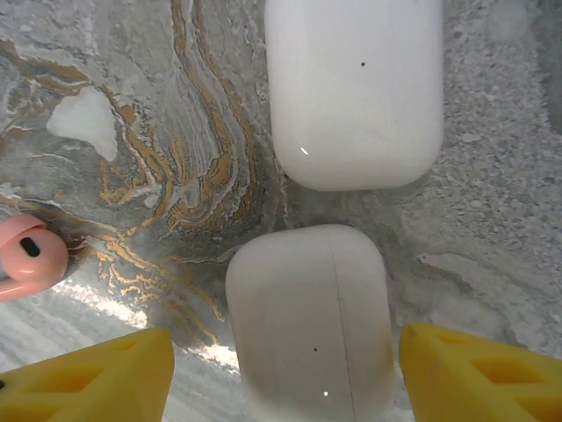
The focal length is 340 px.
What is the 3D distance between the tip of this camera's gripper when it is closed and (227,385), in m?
0.035

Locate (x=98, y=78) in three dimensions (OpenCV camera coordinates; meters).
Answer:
(-0.053, -0.038, 0.099)

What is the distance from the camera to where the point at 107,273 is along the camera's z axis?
10.6cm

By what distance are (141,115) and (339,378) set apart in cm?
9.0

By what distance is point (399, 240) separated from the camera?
0.353ft

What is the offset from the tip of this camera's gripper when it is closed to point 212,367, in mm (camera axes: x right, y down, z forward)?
(-24, 16, 18)

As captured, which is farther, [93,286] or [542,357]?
[93,286]

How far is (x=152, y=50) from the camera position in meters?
0.098

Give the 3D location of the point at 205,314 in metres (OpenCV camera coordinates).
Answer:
(-0.024, 0.033, 0.109)

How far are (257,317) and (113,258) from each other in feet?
0.169

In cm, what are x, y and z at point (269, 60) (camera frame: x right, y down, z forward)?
(-0.3, -3.9, 8.9)

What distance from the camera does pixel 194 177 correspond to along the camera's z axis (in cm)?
10.3

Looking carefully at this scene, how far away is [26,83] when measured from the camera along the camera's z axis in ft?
0.322

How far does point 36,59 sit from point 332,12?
8.4cm

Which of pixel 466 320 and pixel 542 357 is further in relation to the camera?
pixel 466 320

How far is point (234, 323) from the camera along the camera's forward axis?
3.58 inches

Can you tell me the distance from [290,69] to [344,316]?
0.062 meters

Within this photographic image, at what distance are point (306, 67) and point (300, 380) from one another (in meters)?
0.077

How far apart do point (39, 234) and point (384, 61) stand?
0.103 meters

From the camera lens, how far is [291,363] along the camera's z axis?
0.279 ft

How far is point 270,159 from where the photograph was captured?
0.339 ft

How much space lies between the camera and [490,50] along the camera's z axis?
0.101 metres

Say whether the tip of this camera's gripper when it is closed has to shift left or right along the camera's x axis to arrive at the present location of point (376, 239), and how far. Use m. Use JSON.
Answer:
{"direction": "right", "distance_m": 0.028}

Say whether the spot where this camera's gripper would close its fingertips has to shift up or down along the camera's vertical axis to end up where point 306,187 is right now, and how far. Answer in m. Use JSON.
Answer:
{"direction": "up", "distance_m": 0.043}
